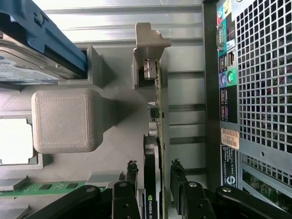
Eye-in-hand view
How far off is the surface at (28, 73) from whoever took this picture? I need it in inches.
6.0 inches.
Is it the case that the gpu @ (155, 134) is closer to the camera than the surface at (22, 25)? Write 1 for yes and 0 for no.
0
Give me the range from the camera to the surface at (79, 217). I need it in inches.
3.4 inches.
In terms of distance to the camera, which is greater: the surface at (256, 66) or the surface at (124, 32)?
The surface at (124, 32).
